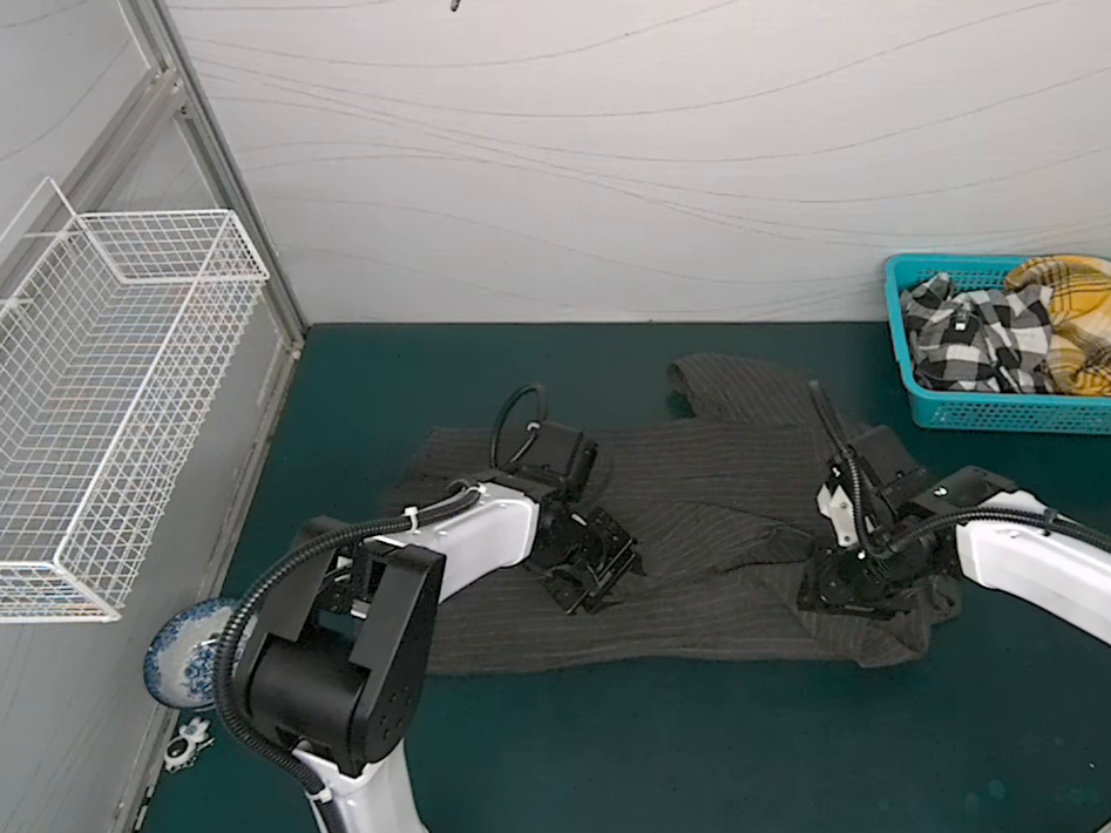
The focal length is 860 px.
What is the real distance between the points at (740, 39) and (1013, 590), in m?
0.653
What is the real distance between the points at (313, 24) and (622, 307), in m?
0.528
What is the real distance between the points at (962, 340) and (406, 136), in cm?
73.7
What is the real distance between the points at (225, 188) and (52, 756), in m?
0.651
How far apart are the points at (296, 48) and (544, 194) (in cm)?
32.1
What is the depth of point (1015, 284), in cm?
117.1
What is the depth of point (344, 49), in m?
0.957
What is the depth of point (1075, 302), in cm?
110.7
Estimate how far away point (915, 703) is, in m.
0.892
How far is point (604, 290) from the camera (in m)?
1.229
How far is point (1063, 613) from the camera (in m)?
0.572
